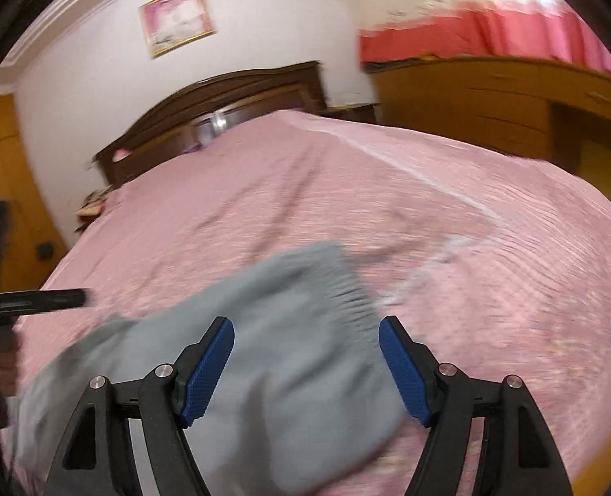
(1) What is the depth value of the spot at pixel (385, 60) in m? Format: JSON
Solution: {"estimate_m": 1.6}
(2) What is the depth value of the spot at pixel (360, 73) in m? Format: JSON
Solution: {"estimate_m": 1.9}
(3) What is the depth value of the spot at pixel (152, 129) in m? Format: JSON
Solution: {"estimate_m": 1.6}
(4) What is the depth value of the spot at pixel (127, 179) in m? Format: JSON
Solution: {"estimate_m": 1.6}
